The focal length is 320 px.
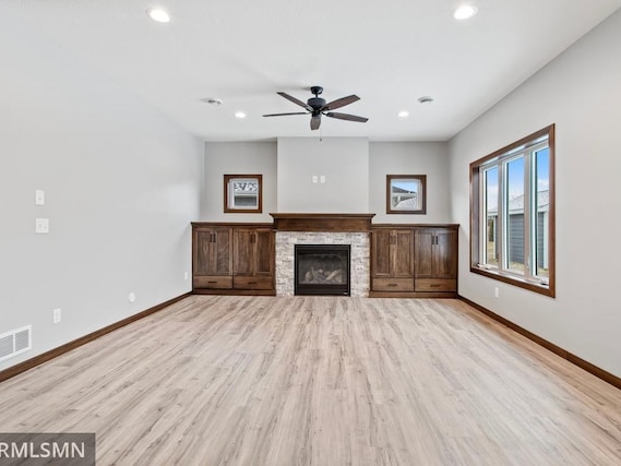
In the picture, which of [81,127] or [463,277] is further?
[463,277]

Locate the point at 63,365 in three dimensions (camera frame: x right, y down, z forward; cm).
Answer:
(-199, 107, 269)

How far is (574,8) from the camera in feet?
7.23

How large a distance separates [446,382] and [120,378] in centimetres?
239

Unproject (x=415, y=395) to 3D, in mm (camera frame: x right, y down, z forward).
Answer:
(700, 1081, 2128)

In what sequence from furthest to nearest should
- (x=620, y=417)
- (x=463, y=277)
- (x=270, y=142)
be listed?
(x=270, y=142)
(x=463, y=277)
(x=620, y=417)

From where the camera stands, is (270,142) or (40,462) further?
(270,142)

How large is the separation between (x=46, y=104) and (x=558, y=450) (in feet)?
13.9

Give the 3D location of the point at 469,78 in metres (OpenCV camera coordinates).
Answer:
(1.65, -1.60, 3.29)

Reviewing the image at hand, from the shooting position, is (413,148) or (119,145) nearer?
(119,145)

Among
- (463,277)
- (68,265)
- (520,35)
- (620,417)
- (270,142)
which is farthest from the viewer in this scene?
(270,142)

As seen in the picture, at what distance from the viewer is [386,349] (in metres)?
2.99

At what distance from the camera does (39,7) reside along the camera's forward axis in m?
2.38

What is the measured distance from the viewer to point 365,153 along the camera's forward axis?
561cm

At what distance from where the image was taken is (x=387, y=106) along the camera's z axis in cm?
415

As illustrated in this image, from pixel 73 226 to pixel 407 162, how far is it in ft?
16.5

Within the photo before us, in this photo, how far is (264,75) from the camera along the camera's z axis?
11.0 ft

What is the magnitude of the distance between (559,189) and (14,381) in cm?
461

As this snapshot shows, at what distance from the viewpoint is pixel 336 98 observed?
3930mm

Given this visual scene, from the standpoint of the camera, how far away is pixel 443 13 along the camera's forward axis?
7.63 feet

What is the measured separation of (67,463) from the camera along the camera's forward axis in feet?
5.05

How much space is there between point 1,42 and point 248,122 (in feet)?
9.23

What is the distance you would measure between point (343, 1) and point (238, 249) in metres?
4.15
